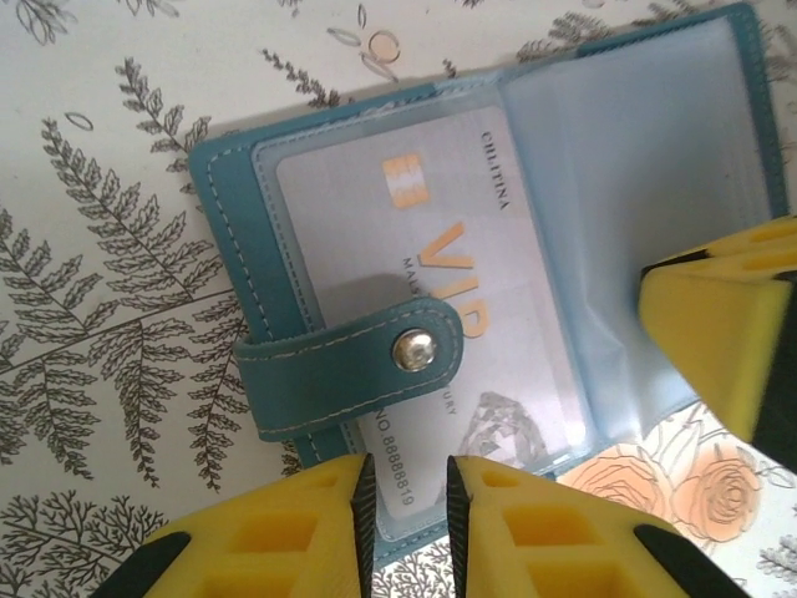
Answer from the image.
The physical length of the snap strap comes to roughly 46 mm.
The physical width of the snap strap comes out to 19 mm.
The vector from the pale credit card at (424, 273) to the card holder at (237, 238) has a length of 41 mm.
